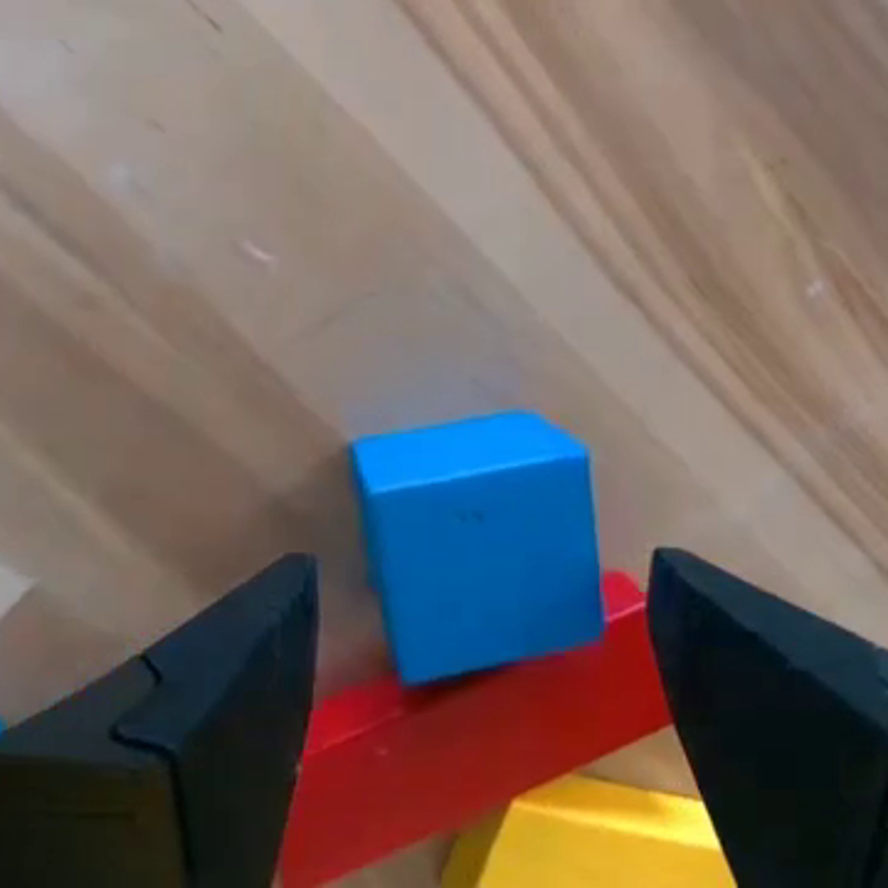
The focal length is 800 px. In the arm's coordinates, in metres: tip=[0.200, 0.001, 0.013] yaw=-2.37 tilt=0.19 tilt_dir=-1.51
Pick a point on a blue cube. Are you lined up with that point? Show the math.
Blue cube: at (472, 536)
Spot straight below the gripper: (490, 577)
Offset right in the image ≈ -0.002 m
Offset up in the image ≈ 0.006 m
Image right, in the arm's axes = (cos(yaw), sin(yaw)) = (cos(-2.37), sin(-2.37)) = (-0.717, -0.697)
Image up, in the arm's axes = (-sin(yaw), cos(yaw)) = (0.697, -0.717)
Move = offset right × image right + offset up × image up = -0.002 × (-0.717, -0.697) + 0.006 × (0.697, -0.717) = (0.006, -0.003) m
New position = tip + move = (0.200, 0.001) + (0.006, -0.003) = (0.206, -0.002) m
Distance to move = √(0.006² + (-0.003)²) = 0.007 m
Lined up (within 0.02 m)? 0.007 < 0.02, so yes
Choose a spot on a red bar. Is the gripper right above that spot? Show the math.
Red bar: at (452, 716)
Spot straight below the gripper: (490, 577)
Offset right in the image ≈ -0.002 m
Offset up in the image ≈ -0.028 m
Image right, in the arm's axes = (cos(yaw), sin(yaw)) = (cos(-2.37), sin(-2.37)) = (-0.717, -0.697)
Image up, in the arm's axes = (-sin(yaw), cos(yaw)) = (0.697, -0.717)
Move = offset right × image right + offset up × image up = -0.002 × (-0.717, -0.697) + (-0.028) × (0.697, -0.717) = (-0.018, 0.021) m
New position = tip + move = (0.200, 0.001) + (-0.018, 0.021) = (0.182, 0.022) m
Distance to move = √((-0.018)² + 0.021²) = 0.028 m
Lined up (within 0.02 m)? 0.028 ≥ 0.02, so no
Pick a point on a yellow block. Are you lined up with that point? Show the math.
Yellow block: at (563, 847)
Spot straight below the gripper: (490, 577)
Offset right in the image ≈ 0.018 m
Offset up in the image ≈ -0.058 m
Image right, in the arm's axes = (cos(yaw), sin(yaw)) = (cos(-2.37), sin(-2.37)) = (-0.717, -0.697)
Image up, in the arm's axes = (-sin(yaw), cos(yaw)) = (0.697, -0.717)
Move = offset right × image right + offset up × image up = 0.018 × (-0.717, -0.697) + (-0.058) × (0.697, -0.717) = (-0.053, 0.029) m
New position = tip + move = (0.200, 0.001) + (-0.053, 0.029) = (0.147, 0.030) m
Distance to move = √((-0.053)² + 0.029²) = 0.060 m
Lined up (within 0.02 m)? 0.060 ≥ 0.02, so no
